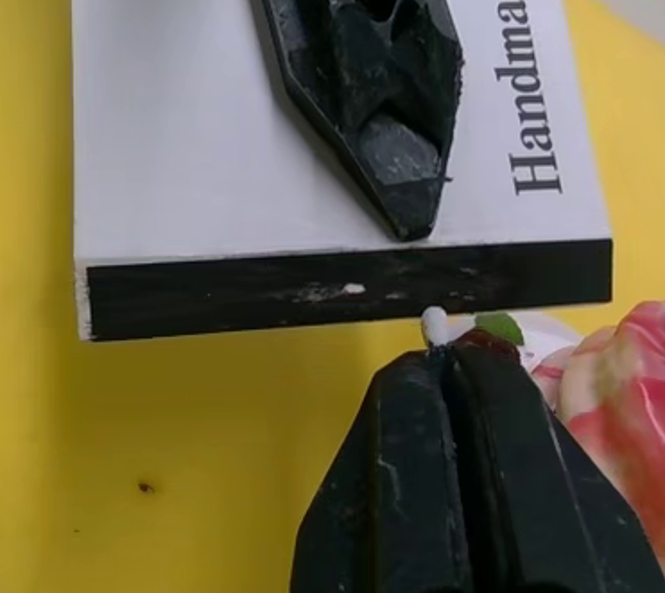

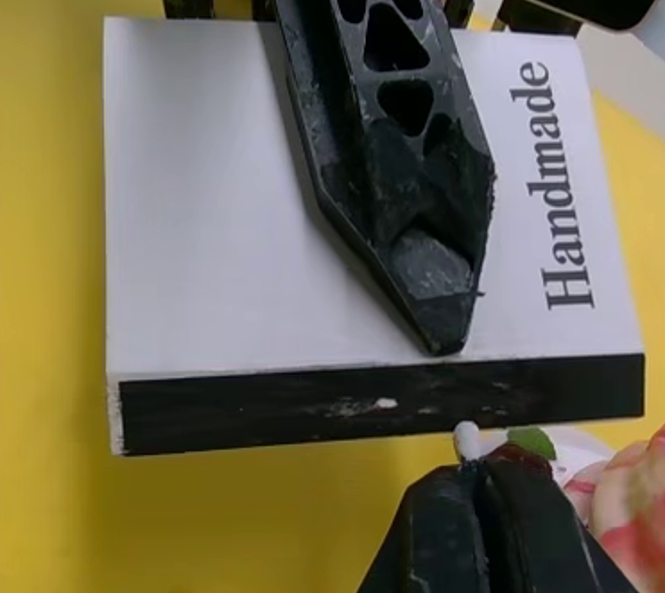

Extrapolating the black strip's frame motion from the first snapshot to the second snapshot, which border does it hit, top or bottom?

bottom

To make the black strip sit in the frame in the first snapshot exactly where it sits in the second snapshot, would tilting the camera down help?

no

